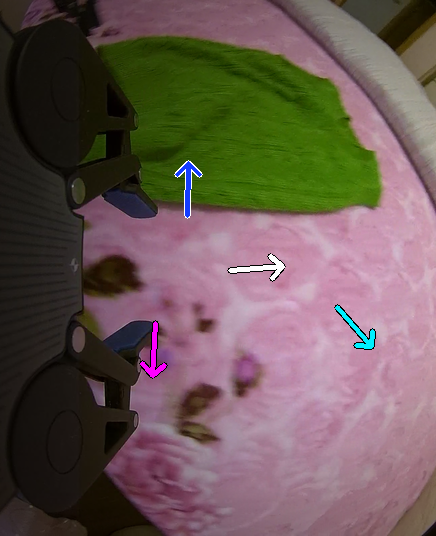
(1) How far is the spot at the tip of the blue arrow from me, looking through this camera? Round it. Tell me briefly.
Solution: Somewhere near 11 in.
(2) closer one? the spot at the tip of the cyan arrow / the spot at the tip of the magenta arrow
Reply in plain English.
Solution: Going with the spot at the tip of the magenta arrow.
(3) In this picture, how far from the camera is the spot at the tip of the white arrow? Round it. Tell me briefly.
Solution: About 12 in.
